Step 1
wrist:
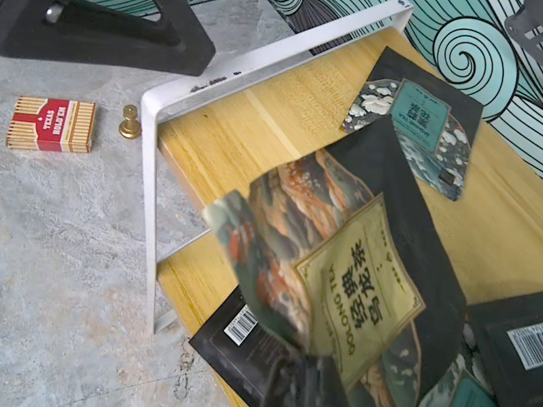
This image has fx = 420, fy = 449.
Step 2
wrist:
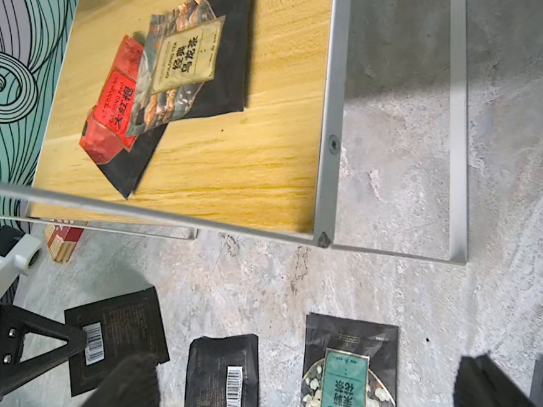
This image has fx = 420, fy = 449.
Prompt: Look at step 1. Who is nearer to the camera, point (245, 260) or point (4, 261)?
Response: Point (245, 260) is in front.

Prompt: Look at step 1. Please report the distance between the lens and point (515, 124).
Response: Close to 0.545 metres.

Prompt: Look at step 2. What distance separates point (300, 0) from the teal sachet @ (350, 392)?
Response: I'd say 0.257 metres.

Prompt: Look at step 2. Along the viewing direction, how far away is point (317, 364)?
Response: The camera is 0.342 metres from point (317, 364).

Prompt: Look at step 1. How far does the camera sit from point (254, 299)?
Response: Point (254, 299) sits about 0.101 metres away.

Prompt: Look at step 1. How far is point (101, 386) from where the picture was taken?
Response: Depth: 0.460 metres.

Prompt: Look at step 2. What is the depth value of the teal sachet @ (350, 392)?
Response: Depth: 0.322 metres.

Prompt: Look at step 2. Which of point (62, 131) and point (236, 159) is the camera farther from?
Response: Point (62, 131) is further away.

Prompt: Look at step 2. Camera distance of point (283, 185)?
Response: 0.175 metres, roughly.

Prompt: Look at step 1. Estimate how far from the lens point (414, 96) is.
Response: Estimated at 0.269 metres.

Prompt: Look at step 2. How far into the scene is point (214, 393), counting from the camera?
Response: It's roughly 0.405 metres from the lens.

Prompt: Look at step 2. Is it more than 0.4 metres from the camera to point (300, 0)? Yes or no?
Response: no

